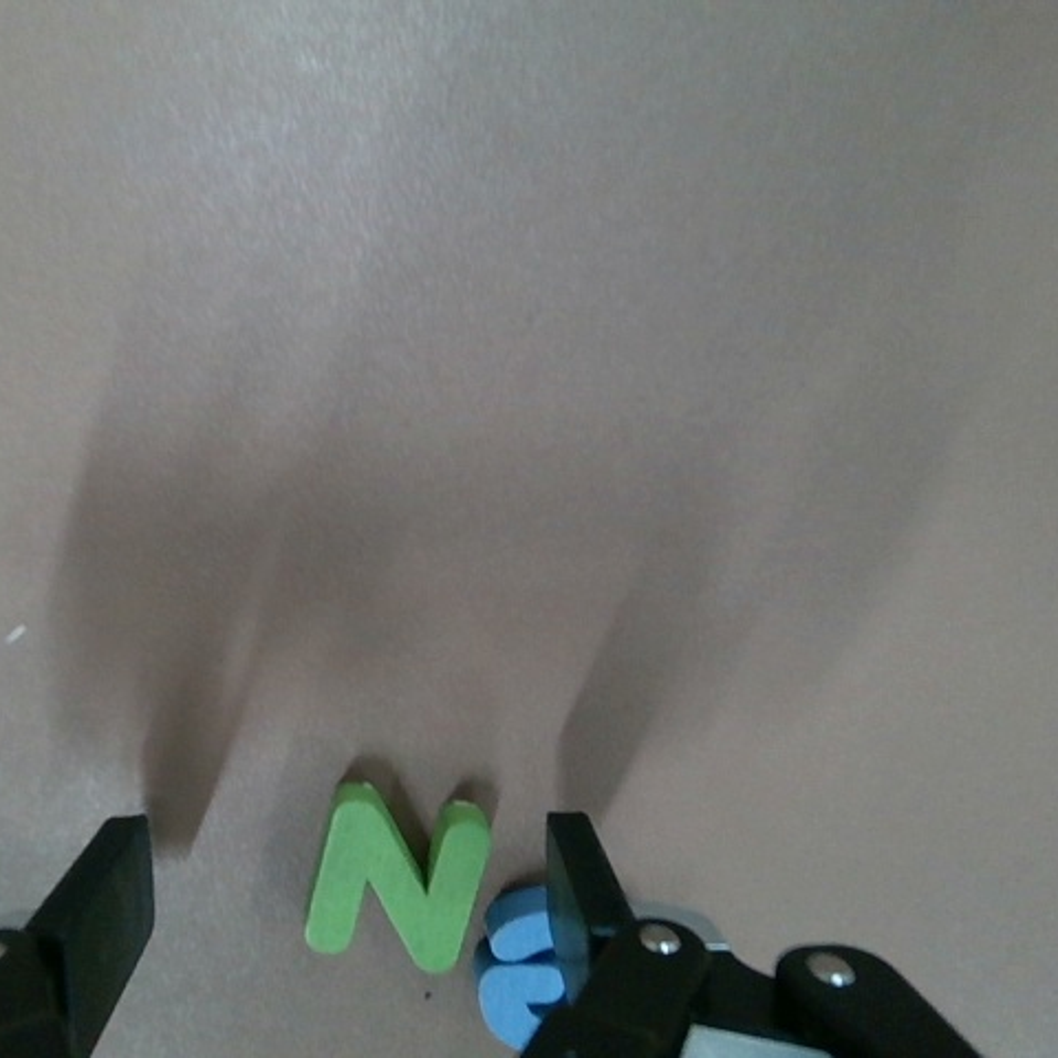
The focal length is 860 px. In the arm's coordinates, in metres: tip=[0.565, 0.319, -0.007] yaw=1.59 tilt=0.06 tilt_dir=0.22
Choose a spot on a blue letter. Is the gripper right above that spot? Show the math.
Blue letter: pixel (523, 966)
Spot straight below the gripper: (347, 842)
Gap right in the picture: about 0.033 m
Gap up in the picture: about -0.021 m
Picture right, in the arm's axes = (cos(yaw), sin(yaw)) = (cos(1.59), sin(1.59)) = (-0.019, 1.000)
Picture up, in the arm's axes = (-sin(yaw), cos(yaw)) = (-1.000, -0.019)
Move = gap right * picture right + gap up * picture up = 0.033 * (-0.019, 1.000) + (-0.021) * (-1.000, -0.019) = (0.020, 0.033) m
Goal = tip + move = (0.565, 0.319) + (0.020, 0.033) = (0.585, 0.352) m
Length of the move = sqrt(0.020^2 + 0.033^2) = 0.039 m
Lined up (within 0.02 m)? 0.039 >= 0.02, so no
